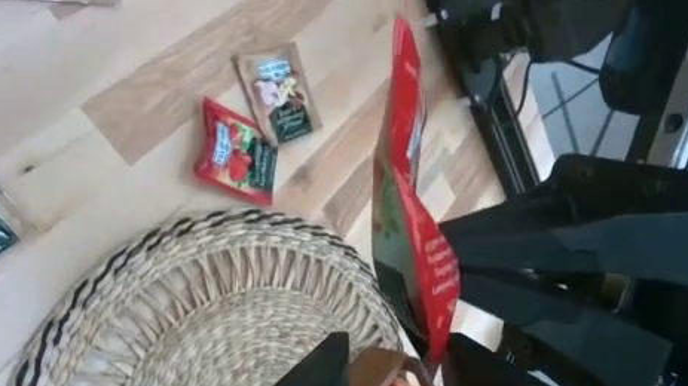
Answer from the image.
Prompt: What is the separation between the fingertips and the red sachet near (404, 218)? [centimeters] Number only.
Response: 3.1

